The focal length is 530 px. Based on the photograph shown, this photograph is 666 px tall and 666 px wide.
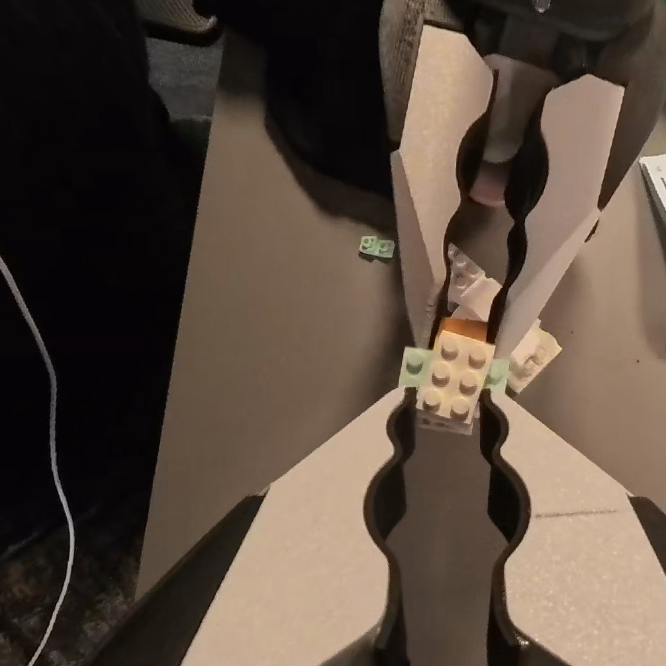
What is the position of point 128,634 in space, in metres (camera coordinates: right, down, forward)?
(-0.027, 0.041, 0.072)

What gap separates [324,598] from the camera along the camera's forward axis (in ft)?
0.24

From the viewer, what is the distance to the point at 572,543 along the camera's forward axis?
0.07 metres

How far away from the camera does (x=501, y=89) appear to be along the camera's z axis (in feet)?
0.69

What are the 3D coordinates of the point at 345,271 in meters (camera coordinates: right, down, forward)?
(0.010, -0.028, 0.289)

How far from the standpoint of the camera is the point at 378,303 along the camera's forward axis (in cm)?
27.8

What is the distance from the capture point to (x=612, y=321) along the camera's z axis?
0.828 feet

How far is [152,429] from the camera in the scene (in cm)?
37.4

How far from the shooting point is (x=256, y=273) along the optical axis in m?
0.30

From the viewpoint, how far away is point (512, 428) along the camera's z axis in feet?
0.35

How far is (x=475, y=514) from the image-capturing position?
22.7 centimetres
